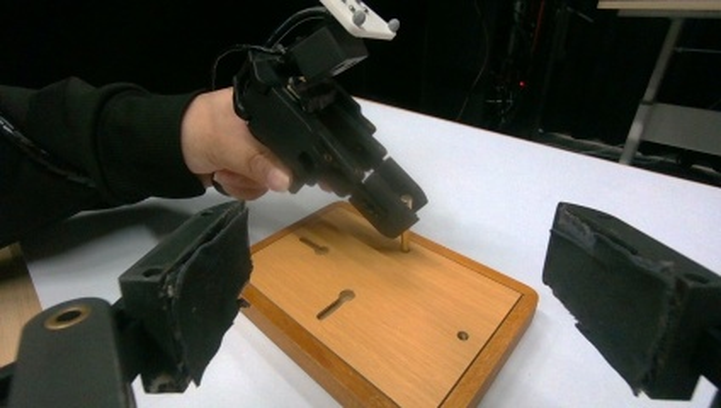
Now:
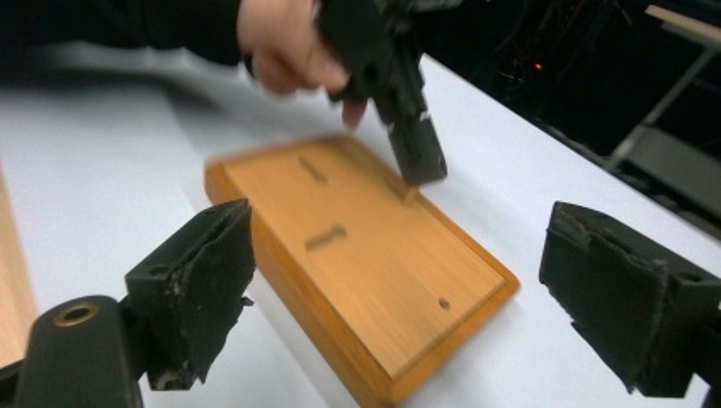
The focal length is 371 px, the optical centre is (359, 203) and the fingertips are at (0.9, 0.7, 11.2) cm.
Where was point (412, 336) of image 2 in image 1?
[436, 376]
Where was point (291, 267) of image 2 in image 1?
[308, 341]
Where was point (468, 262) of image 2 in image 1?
[479, 288]
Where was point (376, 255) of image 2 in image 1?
[386, 306]
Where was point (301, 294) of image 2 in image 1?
[321, 364]
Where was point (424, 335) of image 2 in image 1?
[448, 373]
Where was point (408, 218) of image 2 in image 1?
[411, 261]
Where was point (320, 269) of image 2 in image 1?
[334, 334]
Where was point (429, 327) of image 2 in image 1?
[452, 363]
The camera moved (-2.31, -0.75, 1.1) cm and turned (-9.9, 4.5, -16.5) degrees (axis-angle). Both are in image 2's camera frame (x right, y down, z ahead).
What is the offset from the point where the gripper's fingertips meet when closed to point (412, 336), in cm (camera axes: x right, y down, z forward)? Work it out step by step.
Same point in image 1: (436, 376)
Lens distortion: small
With the camera's turn undone = (436, 376) rotated by (9.9, -4.5, 16.5) degrees = (363, 312)
Parallax in x = 363 - 412 = -49 px
Pixels from centre = 363 - 359 = 4 px
Depth = (focal length · move right - pixels from centre · move ahead) / parallax = (371 · (-2.31) - 4 · 1.1) / (-49) = (-857.01 - 4.4) / (-49) = -861.41 / (-49) = 17.6 cm
Right of the camera = (x - centre x) · depth / focal length = (412 - 359) · 17.6 / 371 = 2.5 cm
Down from the camera = (y - centre y) · depth / focal length = (336 - 203) · 17.6 / 371 = 6.3 cm
From the fingertips = (right, down, depth) - fingertips = (2.5, 6.3, 17.6) - (0.9, 0.7, 11.2) = (1.6, 5.6, 6.4) cm
If I closed now, would that point be between the fingertips? no
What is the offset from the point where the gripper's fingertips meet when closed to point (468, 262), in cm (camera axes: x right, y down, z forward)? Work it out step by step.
Same point in image 1: (479, 288)
Lens distortion: small
With the camera's turn undone = (479, 288) rotated by (9.9, -4.5, 16.5) degrees = (426, 247)
Parallax in x = 426 - 468 = -42 px
Pixels from centre = 426 - 359 = 67 px
Depth = (focal length · move right - pixels from centre · move ahead) / parallax = (371 · (-2.31) - 67 · 1.1) / (-42) = (-857.01 - 73.7) / (-42) = -930.71 / (-42) = 22.2 cm
Right of the camera = (x - centre x) · depth / focal length = (468 - 359) · 22.2 / 371 = 6.5 cm
Down from the camera = (y - centre y) · depth / focal length = (262 - 203) · 22.2 / 371 = 3.5 cm
From the fingertips = (right, down, depth) - fingertips = (6.5, 3.5, 22.2) - (0.9, 0.7, 11.2) = (5.6, 2.8, 11.0) cm
If I closed now, would that point be between the fingertips? no
